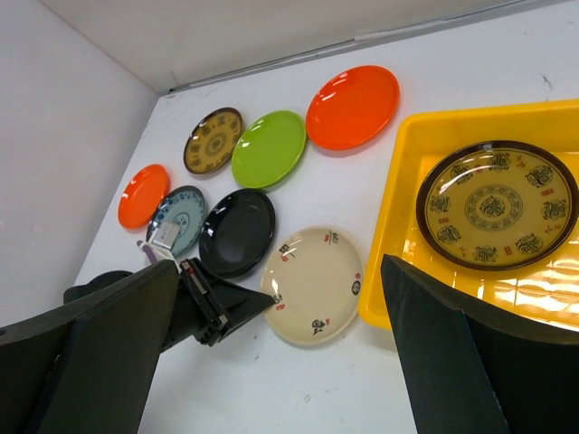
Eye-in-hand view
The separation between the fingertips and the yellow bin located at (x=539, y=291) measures 30.4 cm.
